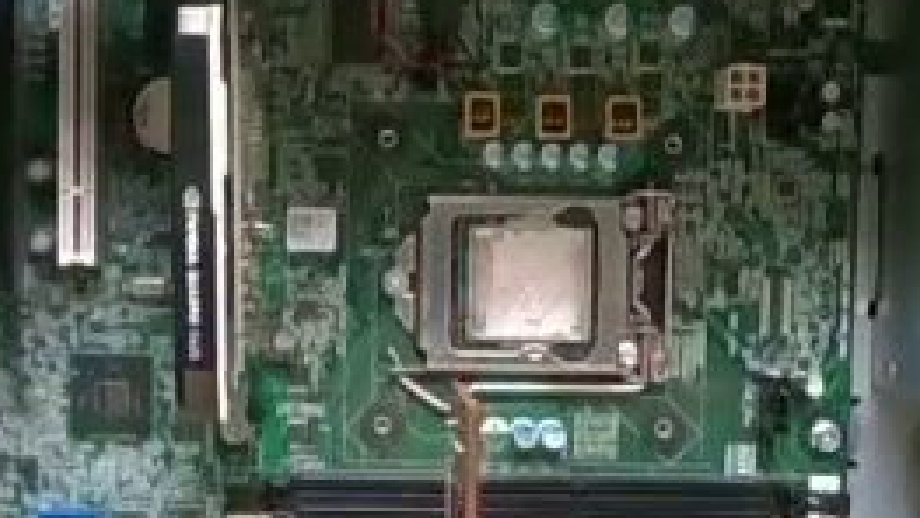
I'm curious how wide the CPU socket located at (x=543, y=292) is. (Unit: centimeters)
Something like 4.8 cm.

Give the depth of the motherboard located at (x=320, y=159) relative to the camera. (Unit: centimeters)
Somewhere near 36.7 cm.

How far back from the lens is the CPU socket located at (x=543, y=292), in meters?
Looks like 0.364 m.

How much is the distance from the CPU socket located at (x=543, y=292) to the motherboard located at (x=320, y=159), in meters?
Close to 0.069 m.

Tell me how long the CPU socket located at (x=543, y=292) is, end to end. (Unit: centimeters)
About 7.5 cm, I think.

